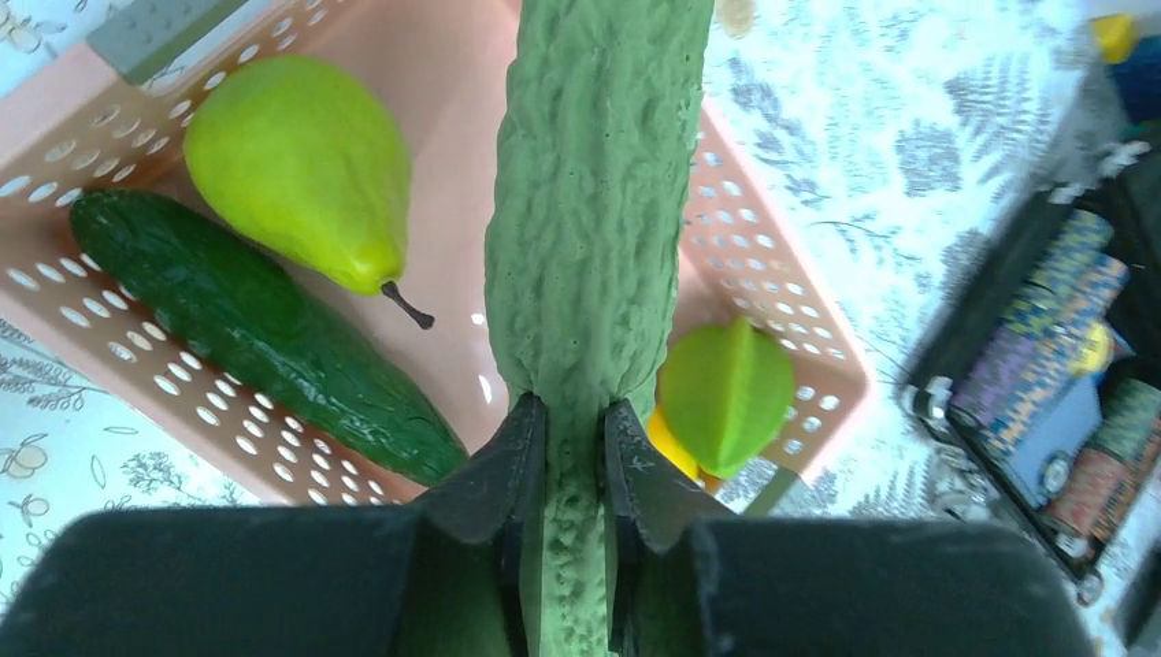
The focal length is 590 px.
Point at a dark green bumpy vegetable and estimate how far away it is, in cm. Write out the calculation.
Position in the image: (227, 300)
Endpoints: (239, 378), (299, 287)
Size in the image = sqrt((299 - 239)^2 + (378 - 287)^2) = 109 px
Physical size ≈ 3.9 cm
Distance from the camera = focal length * physical size / size in the image = 590 * 3.9 / 109 = 21.1 cm
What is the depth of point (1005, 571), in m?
0.03
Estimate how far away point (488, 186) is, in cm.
27.3
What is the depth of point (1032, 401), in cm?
41.3
